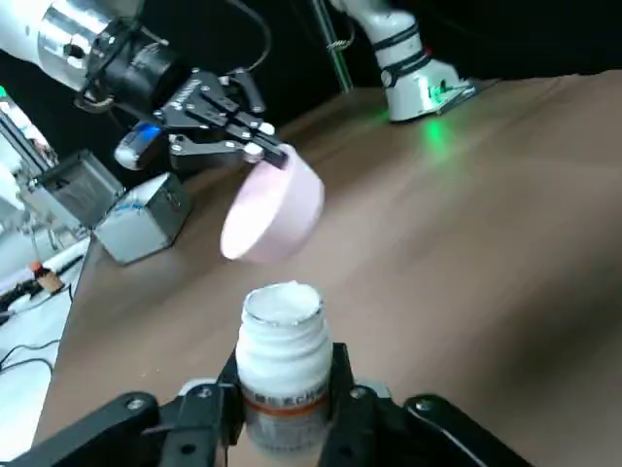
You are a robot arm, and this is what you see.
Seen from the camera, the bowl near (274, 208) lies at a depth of 30.3 cm.
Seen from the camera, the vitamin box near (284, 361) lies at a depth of 11.8 cm.
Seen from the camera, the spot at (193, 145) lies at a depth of 33.9 cm.
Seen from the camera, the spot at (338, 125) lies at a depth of 120.5 cm.
